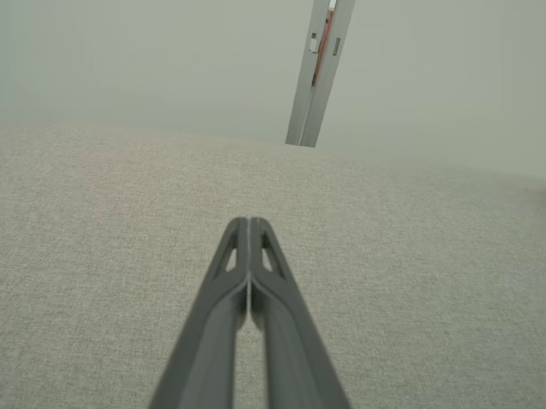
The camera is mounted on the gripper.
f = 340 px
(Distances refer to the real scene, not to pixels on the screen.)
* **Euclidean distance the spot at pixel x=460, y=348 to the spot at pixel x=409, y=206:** 18 cm
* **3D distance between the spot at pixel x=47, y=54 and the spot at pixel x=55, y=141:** 43 cm
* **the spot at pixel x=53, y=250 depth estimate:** 25 cm
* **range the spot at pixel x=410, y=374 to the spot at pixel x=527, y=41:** 85 cm
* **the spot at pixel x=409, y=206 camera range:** 40 cm
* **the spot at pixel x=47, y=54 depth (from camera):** 69 cm
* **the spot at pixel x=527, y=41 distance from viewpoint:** 77 cm
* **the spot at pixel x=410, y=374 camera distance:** 23 cm
